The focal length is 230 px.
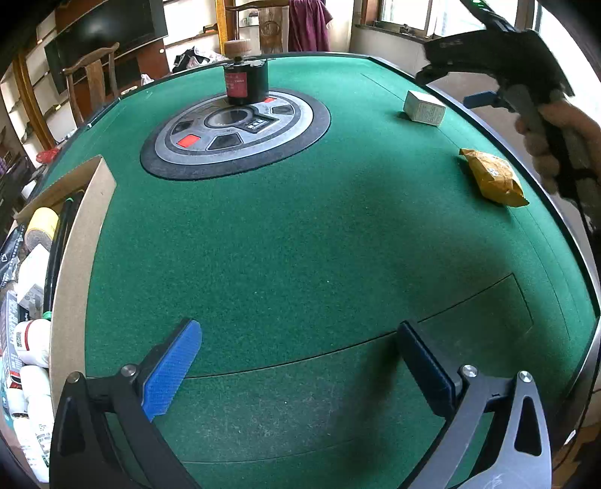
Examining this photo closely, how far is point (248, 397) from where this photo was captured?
9.3cm

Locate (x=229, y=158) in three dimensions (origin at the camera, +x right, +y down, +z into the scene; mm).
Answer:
(-63, -78, 192)

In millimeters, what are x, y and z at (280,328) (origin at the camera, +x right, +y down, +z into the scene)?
(-10, 43, 114)

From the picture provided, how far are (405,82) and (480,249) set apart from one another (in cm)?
44.8

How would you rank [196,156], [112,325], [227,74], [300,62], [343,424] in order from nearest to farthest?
[343,424], [112,325], [196,156], [227,74], [300,62]

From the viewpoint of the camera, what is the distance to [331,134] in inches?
8.53

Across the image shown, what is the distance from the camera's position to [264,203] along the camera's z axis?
0.161 metres

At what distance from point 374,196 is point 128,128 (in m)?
0.382

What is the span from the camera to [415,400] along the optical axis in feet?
0.295

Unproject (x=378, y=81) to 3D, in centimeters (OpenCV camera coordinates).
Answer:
(15.3, -32.2, 35.5)

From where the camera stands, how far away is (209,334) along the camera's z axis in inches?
4.35

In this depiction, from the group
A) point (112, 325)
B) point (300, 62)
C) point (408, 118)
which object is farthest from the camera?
point (300, 62)

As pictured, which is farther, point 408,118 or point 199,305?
point 408,118

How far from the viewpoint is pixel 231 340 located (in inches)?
4.30

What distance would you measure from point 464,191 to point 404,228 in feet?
0.325

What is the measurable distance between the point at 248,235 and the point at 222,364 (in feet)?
0.265

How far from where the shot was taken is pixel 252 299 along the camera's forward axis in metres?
0.122

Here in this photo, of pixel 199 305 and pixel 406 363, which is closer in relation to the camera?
pixel 406 363

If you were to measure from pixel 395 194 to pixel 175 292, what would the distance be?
171 mm

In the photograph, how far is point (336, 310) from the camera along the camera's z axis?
0.391 ft

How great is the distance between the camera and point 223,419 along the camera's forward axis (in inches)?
3.36

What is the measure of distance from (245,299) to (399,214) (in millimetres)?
121
